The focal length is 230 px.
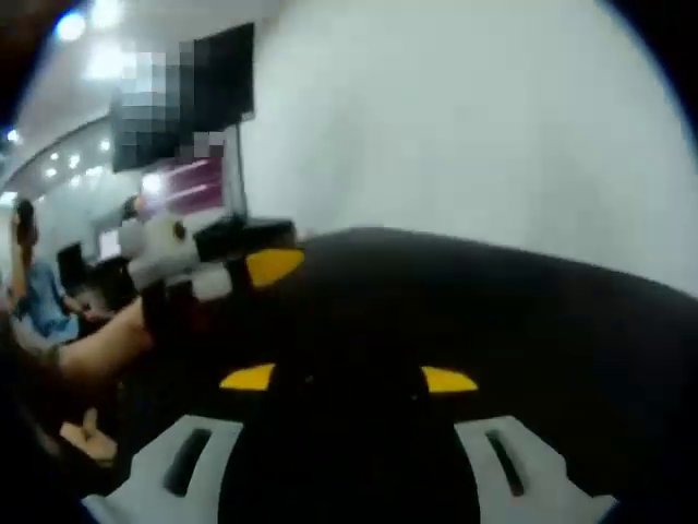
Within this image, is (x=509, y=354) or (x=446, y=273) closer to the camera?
(x=509, y=354)

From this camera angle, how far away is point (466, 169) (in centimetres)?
47.9

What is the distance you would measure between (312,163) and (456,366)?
1049 millimetres

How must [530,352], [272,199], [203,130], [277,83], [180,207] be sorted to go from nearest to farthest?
1. [530,352]
2. [203,130]
3. [180,207]
4. [277,83]
5. [272,199]

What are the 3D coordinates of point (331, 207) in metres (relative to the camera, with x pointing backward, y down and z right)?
(-0.999, -0.244, -0.081)

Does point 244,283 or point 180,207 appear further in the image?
point 180,207

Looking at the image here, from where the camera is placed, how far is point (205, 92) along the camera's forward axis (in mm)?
416

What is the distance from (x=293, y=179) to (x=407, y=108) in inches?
32.32

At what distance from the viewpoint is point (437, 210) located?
587mm

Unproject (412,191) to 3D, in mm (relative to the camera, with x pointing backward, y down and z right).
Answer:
(-634, -209, 184)

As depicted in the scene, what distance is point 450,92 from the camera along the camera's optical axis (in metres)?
0.418

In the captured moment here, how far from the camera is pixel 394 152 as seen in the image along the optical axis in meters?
0.634

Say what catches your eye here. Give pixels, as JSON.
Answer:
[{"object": "dark screen", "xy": [224, 71]}, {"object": "bare forearm", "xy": [98, 349]}]

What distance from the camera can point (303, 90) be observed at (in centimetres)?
88.2

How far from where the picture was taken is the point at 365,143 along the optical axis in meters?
0.713

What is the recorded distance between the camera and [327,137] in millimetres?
861

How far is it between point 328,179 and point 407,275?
726 mm

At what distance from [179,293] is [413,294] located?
0.861ft
